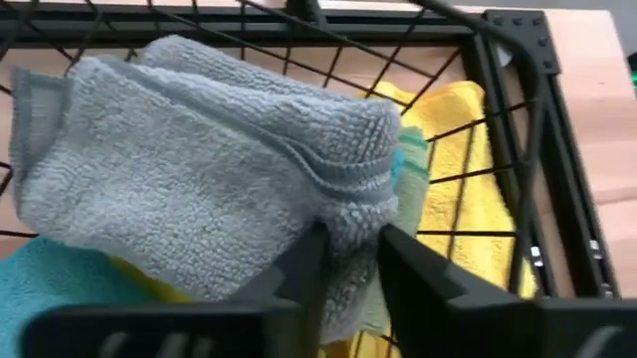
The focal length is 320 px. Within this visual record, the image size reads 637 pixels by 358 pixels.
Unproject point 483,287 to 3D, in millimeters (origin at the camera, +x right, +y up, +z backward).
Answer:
(31, -21, -62)

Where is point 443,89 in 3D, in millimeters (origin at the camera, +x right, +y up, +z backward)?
(96, 73, -258)

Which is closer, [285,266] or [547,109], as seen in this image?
[285,266]

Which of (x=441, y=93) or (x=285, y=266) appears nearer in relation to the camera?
(x=285, y=266)

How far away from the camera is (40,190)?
11.3cm

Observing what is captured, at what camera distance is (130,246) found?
0.11 meters

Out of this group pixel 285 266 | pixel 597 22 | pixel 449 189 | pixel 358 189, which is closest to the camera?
pixel 285 266

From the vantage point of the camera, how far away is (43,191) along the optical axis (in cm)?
11.3

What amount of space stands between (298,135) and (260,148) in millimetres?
14

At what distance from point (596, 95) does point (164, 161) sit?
14.79 inches

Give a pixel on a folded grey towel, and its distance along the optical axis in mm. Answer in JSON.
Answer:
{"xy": [199, 170], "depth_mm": 111}

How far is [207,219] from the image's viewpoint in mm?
109

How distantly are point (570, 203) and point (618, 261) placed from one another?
61 millimetres

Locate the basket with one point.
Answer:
(518, 99)

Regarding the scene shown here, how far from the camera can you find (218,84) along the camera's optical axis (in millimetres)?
111

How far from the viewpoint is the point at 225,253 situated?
0.11m

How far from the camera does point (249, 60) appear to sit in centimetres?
25.1

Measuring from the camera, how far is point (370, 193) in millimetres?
98

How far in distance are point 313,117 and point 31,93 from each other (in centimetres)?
10.6
